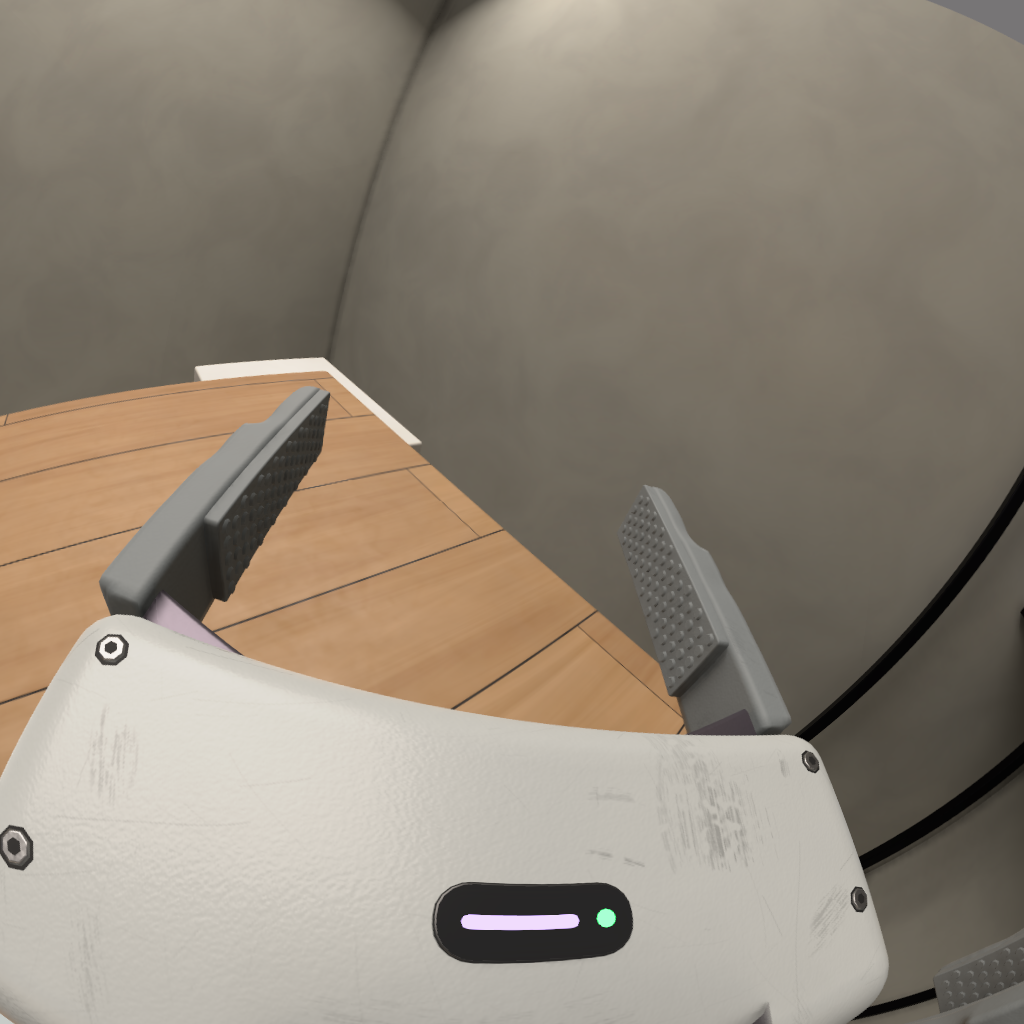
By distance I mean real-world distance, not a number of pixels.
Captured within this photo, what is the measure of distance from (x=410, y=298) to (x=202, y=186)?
106.7cm

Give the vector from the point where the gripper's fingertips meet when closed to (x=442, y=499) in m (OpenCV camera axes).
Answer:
(-0.083, -0.002, 0.453)

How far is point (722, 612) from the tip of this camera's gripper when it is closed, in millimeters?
84

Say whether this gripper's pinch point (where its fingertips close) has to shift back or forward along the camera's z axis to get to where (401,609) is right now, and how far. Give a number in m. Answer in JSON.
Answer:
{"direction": "forward", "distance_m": 0.279}

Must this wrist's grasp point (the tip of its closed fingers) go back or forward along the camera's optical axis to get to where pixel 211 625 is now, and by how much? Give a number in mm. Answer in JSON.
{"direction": "forward", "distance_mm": 180}

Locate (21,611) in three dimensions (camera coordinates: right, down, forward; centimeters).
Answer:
(-43.1, 8.8, 22.9)

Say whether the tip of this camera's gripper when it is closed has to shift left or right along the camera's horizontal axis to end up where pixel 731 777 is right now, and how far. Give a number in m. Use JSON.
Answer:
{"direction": "right", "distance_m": 0.038}

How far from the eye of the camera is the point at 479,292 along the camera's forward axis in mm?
1492

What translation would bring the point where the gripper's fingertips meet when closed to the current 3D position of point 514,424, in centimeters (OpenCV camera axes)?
(1.7, -27.9, 137.7)

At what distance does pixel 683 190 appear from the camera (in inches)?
37.60

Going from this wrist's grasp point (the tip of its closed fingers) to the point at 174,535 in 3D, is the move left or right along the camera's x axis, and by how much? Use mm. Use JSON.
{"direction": "left", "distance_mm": 49}

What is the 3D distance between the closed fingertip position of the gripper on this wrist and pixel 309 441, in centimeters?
5.5

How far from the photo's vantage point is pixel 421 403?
181.7 cm

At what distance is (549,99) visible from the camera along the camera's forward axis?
1.10 m

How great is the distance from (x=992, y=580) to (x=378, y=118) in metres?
2.80

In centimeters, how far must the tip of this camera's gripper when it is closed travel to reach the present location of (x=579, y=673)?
34.4

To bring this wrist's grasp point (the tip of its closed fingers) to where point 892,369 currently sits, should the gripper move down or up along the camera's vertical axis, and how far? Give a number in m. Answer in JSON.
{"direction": "up", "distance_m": 0.308}

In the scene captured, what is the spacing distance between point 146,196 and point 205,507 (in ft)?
6.87

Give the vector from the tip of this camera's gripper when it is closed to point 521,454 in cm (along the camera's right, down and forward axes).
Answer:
(4.1, -17.8, 138.5)

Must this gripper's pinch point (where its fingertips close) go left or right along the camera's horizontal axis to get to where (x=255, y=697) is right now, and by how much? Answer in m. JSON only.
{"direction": "left", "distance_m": 0.017}
